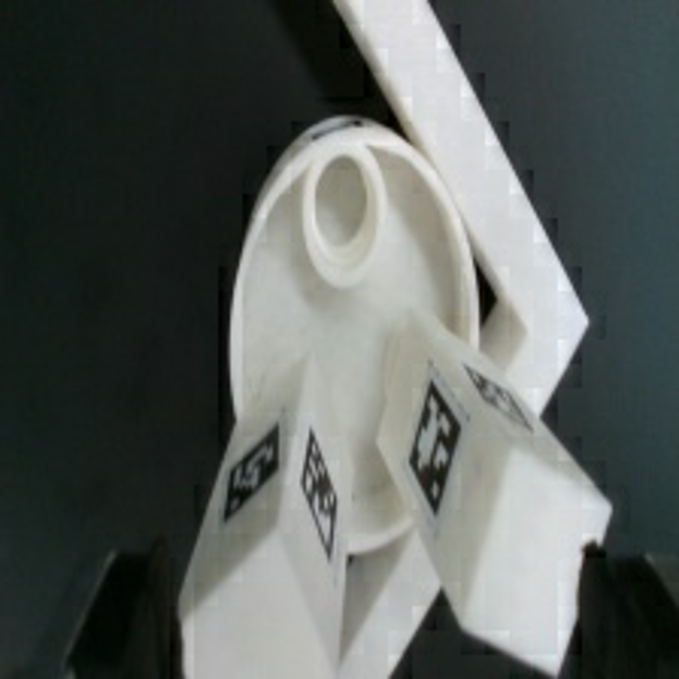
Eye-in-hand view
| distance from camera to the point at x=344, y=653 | 21.8 centimetres |
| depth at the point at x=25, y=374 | 20.7 centimetres |
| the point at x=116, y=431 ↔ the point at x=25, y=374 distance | 3.9 centimetres |
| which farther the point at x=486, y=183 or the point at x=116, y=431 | The point at x=116, y=431 |
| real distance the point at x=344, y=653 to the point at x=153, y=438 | 10.3 centimetres |
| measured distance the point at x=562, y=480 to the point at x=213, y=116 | 15.1 centimetres |
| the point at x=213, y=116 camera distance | 19.9 centimetres |
